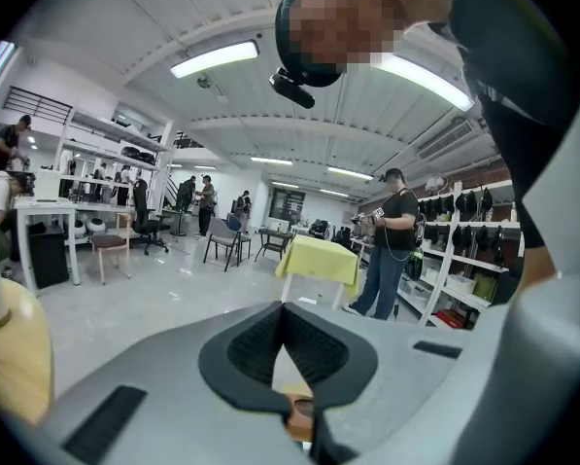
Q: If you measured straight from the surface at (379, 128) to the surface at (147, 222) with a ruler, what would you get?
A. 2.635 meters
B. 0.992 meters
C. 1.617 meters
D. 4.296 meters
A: D
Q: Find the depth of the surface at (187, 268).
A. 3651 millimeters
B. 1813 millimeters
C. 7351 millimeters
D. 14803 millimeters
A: B
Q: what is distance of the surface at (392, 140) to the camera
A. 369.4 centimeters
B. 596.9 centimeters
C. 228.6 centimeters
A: C
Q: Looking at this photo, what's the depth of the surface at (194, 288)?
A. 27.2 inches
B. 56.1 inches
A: B
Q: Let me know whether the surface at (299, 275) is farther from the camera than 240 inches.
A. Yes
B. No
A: B
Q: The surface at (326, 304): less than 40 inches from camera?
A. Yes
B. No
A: B
